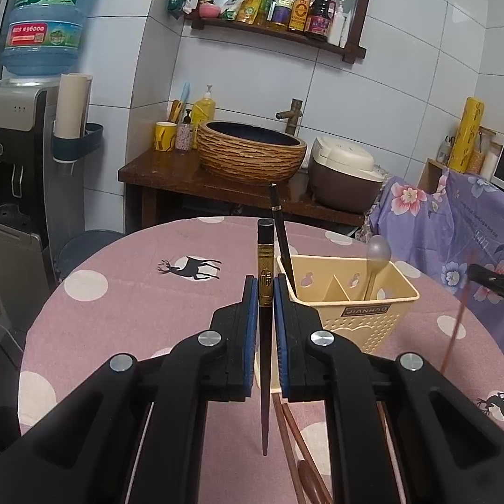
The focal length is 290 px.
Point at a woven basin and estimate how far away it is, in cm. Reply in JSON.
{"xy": [235, 150], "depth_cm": 82.6}
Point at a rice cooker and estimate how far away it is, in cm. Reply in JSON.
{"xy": [347, 182], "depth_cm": 81.0}
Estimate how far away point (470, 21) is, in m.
0.976
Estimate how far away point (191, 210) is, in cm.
105.0
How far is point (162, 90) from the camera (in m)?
1.031
